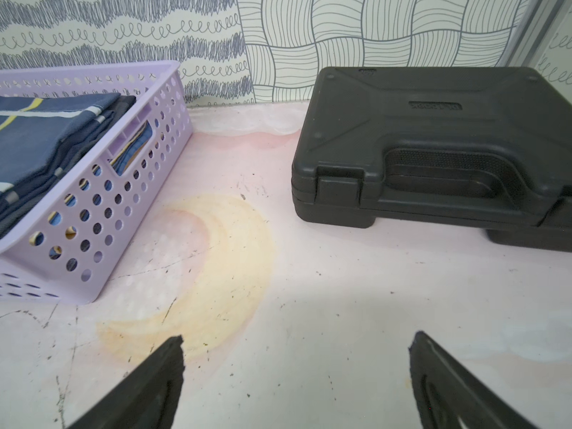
Q: Which is closest to the camera between the spot at pixel (x=56, y=101) and the spot at pixel (x=246, y=381)?
A: The spot at pixel (x=246, y=381)
Q: between the spot at pixel (x=197, y=369) and the spot at pixel (x=53, y=318) which is further from camera
A: The spot at pixel (x=53, y=318)
Q: The spot at pixel (x=73, y=384) and the spot at pixel (x=65, y=352): distance? (Unit: inches)
A: Approx. 1.0 in
Q: What's the z-distance of the spot at pixel (x=218, y=390) from the camera? (Unit: inches)
A: Approx. 6.1 in
Q: distance from camera to the spot at pixel (x=65, y=352)? (Unit: inches)
A: Approx. 7.0 in
